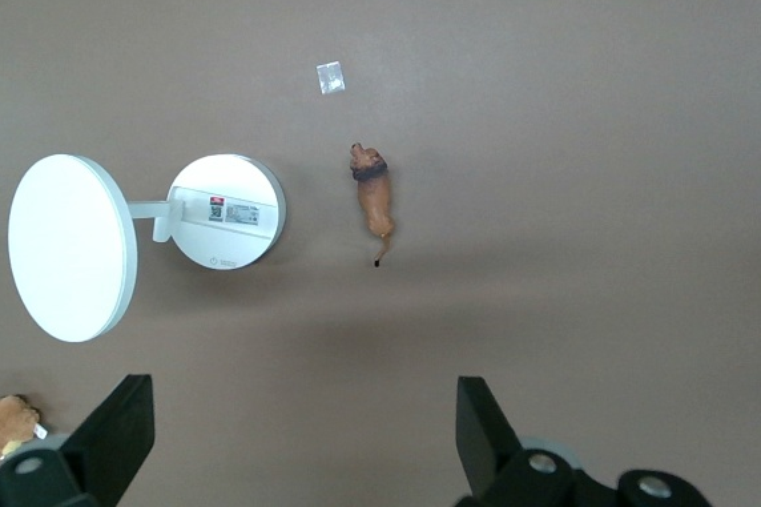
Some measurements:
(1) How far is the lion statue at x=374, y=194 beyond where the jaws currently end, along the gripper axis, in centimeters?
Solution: about 32.3 cm
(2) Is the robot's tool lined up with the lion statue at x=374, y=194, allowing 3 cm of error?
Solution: no
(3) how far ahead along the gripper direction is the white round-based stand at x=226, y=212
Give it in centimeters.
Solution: about 36.7 cm
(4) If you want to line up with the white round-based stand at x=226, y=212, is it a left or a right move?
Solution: left
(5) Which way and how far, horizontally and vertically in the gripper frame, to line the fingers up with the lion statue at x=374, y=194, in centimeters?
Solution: 4.2 cm to the right and 3.3 cm up
